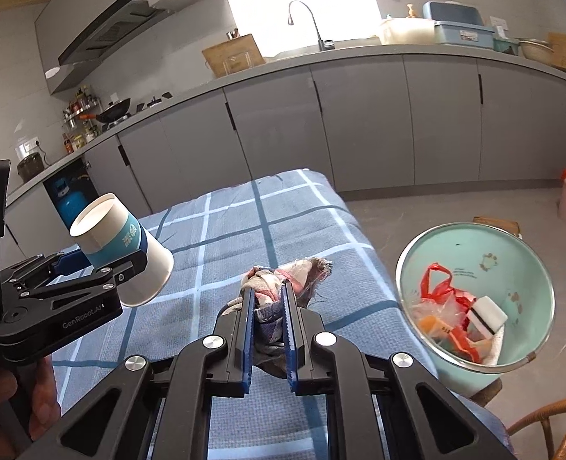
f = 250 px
The surface at (103, 134) is further than the surface at (118, 337) by how much, in meters?
Answer: Approx. 1.02 m
The surface at (81, 203) is further than the surface at (197, 202) by how much, in meters?
Answer: Approx. 0.95 m
The surface at (131, 132) is further than the surface at (427, 146) by how much, in meters?
Answer: Approx. 0.23 m
How far away does the surface at (183, 21) sit from the point where this was shot, in meters?
Answer: Approx. 1.24 m
I need the actual distance from the surface at (427, 146) to the surface at (118, 337), not the on-screen one. I need it in meters.
Answer: Approx. 1.31 m
Work out how far the surface at (131, 132) is from the surface at (81, 203). I need it in meters.
Answer: Approx. 0.75 m
